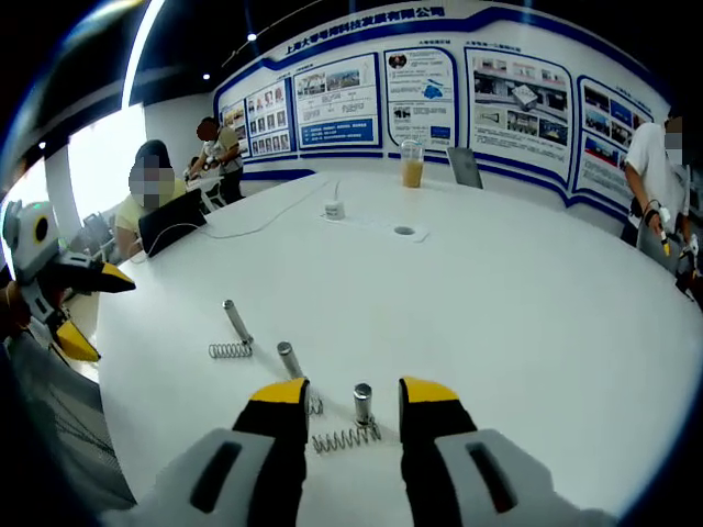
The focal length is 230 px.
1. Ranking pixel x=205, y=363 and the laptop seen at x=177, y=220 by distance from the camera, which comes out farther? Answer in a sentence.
Of the pair pixel x=205, y=363 and the laptop seen at x=177, y=220, the one farther out is the laptop seen at x=177, y=220.
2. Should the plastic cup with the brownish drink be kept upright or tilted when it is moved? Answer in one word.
Upright
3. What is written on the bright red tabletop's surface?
The tabletop is white, not red, and no writing is visible on its surface.
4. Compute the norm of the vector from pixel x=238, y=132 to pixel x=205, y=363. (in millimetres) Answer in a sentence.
A string stretched from pixel x=238, y=132 to pixel x=205, y=363 would measure 4246 mm.
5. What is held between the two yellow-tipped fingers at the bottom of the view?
Nothing; the gripper is open
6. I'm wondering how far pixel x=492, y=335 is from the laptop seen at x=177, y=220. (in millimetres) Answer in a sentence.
The segment joining the laptop seen at x=177, y=220 and pixel x=492, y=335 has a length of 779 mm.
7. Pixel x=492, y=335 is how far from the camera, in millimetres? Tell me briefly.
Pixel x=492, y=335 has a depth from the camera of 223 mm.
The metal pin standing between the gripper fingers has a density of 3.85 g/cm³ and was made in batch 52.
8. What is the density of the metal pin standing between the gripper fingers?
The metal pin's density is 3.85 g/cm³.
